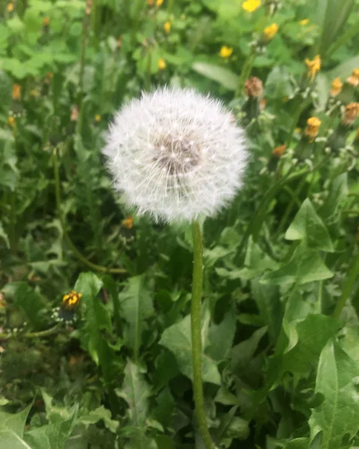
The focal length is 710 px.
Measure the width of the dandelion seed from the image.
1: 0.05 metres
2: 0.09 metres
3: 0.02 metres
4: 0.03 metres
1: 0.05 metres
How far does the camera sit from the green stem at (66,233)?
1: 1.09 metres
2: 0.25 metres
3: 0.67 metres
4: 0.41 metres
4: 0.41 metres
